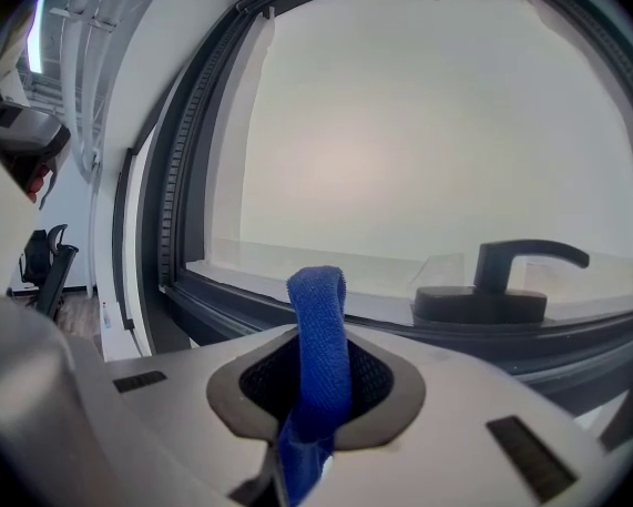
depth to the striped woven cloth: no striped woven cloth in view
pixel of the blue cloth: x=318, y=294
